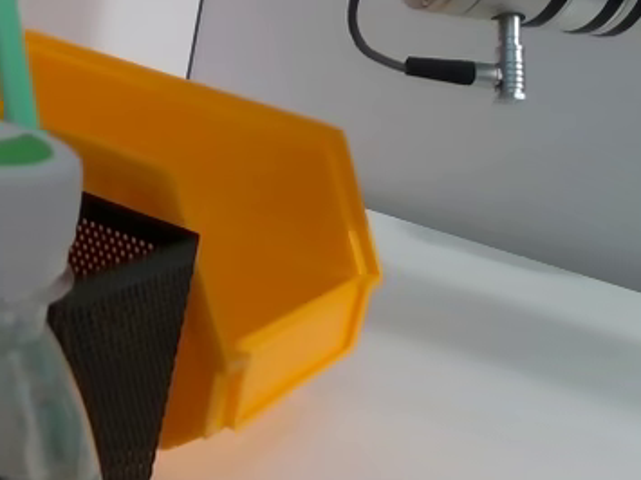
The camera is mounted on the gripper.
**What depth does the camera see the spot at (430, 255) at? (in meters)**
The spot at (430, 255) sits about 0.729 m away.

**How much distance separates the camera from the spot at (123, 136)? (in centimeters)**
Roughly 52.3 cm from the viewpoint.

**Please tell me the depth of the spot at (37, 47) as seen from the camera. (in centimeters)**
Approximately 53.9 cm.

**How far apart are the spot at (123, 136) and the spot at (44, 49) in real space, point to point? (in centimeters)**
About 6.0 cm apart.

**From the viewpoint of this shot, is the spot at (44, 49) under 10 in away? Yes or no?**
No

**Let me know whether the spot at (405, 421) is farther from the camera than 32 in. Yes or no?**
No

